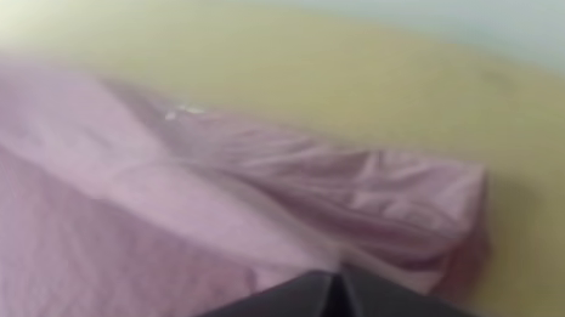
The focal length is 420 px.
- Give me the range from the camera to the point at (297, 4). Use metres.
- ~0.512 metres
- Depth-wise, the point at (514, 49) or the point at (221, 41): which comes first?
- the point at (221, 41)
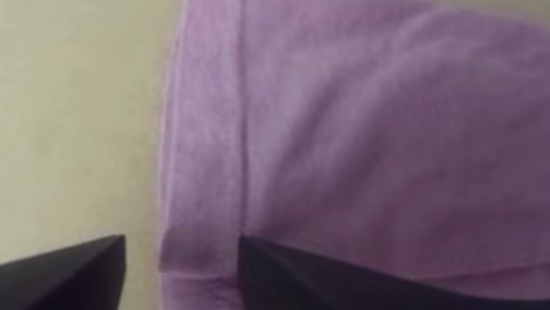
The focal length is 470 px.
- Give me the range from the camera to the point at (429, 137). Use metres.
- ~0.180 metres
- Depth-wise, the point at (312, 247) or the point at (530, 50): which comes first?
- the point at (312, 247)
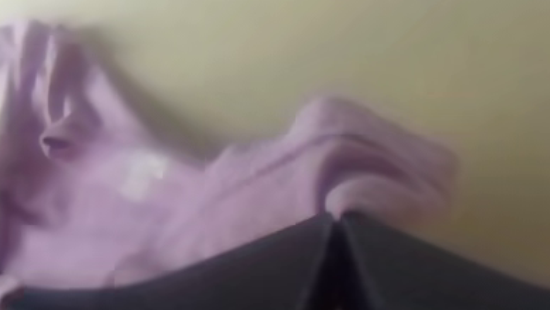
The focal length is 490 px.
- Give me the range from the camera to the point at (444, 85). Use metres.
- ~0.351 metres
